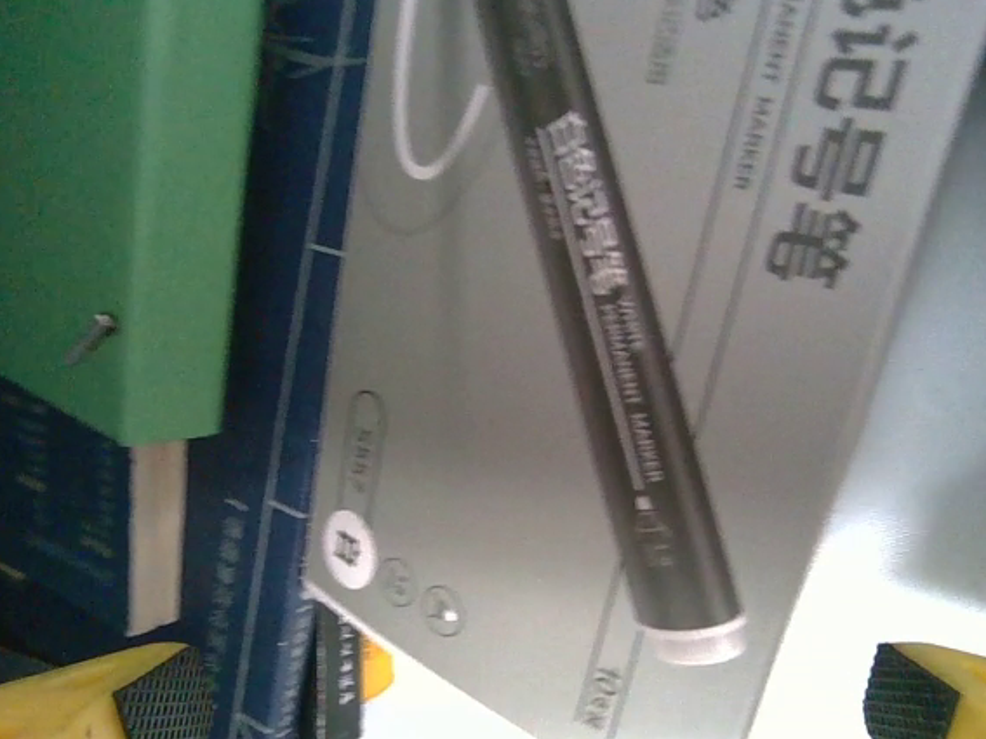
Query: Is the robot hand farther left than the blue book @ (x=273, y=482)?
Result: Nope
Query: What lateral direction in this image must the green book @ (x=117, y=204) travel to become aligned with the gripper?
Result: right
